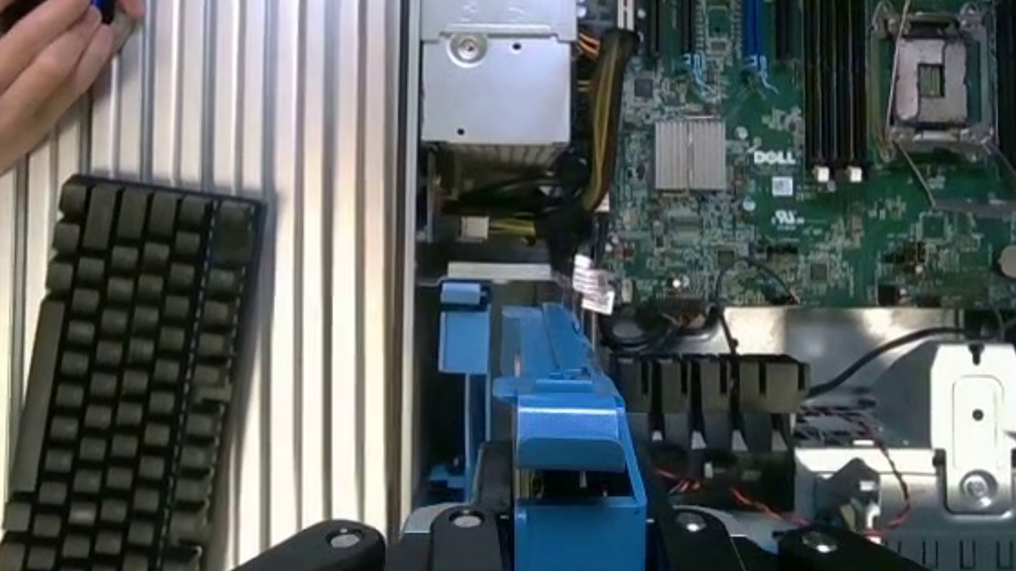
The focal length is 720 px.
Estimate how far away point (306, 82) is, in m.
0.465
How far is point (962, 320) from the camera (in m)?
0.450
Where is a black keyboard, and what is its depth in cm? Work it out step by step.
Location: (153, 266)
Opposite edges: (27, 390), (222, 425)
Span in the image = √((222 − 27)² + (425 − 390)²) = 198 px
True span ≈ 11.7 cm
Distance from the camera = focal length × true span / span in the image = 720 × 11.7 / 198 = 42.5 cm
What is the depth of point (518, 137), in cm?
29.5
